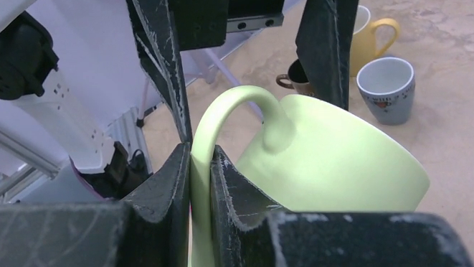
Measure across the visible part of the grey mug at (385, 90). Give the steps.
Real size ≈ 9.7 cm
Endpoints: (385, 57), (385, 124)
Size in the image = 124 − 57 = 67 px
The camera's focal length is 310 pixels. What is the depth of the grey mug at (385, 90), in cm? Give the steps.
Distance = focal length × real size / size in the image = 310 × 9.7 / 67 = 44.9 cm
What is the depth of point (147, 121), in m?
0.812
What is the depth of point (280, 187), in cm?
12.5
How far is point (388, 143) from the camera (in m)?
0.124
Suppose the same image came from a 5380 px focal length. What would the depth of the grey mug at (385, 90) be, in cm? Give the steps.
Distance = focal length × real size / size in the image = 5380 × 9.7 / 67 = 778.9 cm
